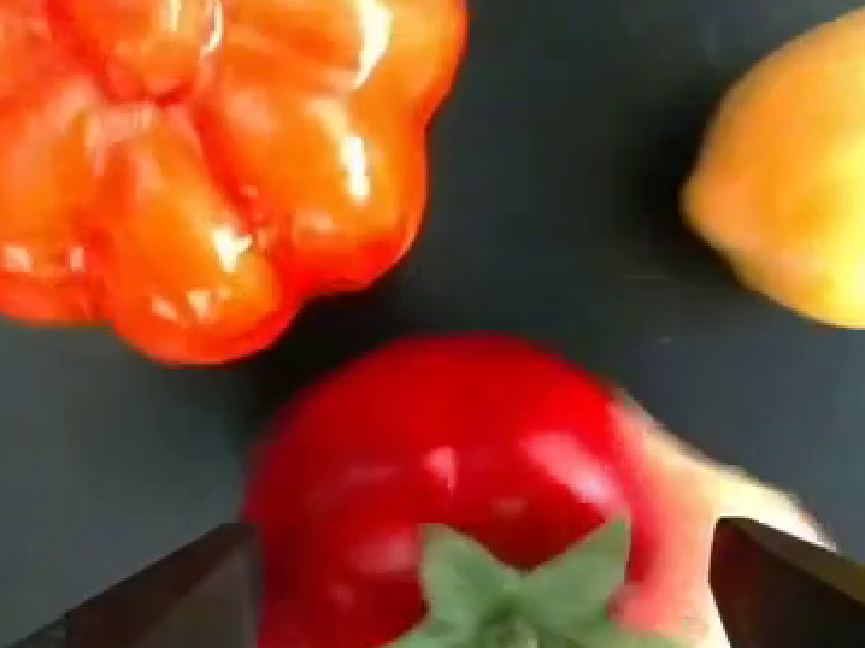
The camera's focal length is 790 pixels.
Were the photo printed and hung upside down on a wall, which of the tomato seen at (461, 538) or the orange pepper seen at (162, 140) would be seen nearer the floor? -> the orange pepper
Which horizontal direction in the camera image points from the tomato seen at (461, 538) toward the orange pepper seen at (162, 140): left or right? -> left
After a left-right flip of the image, is the tomato seen at (461, 538) to the left or right of the orange pepper seen at (162, 140)? -> left
